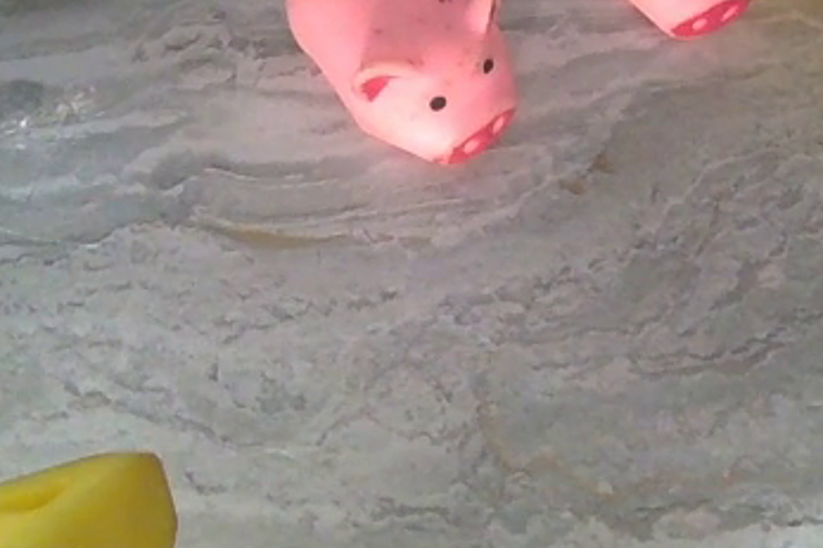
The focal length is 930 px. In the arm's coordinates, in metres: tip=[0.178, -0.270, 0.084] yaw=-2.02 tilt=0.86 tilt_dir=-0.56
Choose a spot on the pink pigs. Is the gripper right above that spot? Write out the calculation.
Pink pigs: pixel (404, 39)
Where the gripper would land: (491, 514)
Offset right in the picture ≈ -0.019 m
Offset up in the picture ≈ 0.074 m
Picture right, in the arm's axes = (cos(yaw), sin(yaw)) = (cos(-2.02), sin(-2.02)) = (-0.434, -0.901)
Picture up, in the arm's axes = (-sin(yaw), cos(yaw)) = (0.901, -0.434)
Move = offset right · picture right + offset up · picture up = -0.019 · (-0.434, -0.901) + 0.074 · (0.901, -0.434) = (0.075, -0.015) m
Target = tip + move = (0.178, -0.270) + (0.075, -0.015) = (0.253, -0.285) m
Length of the move = √(0.075² + (-0.015)²) = 0.076 m
Lined up (within 0.02 m)? 0.076 ≥ 0.02, so no
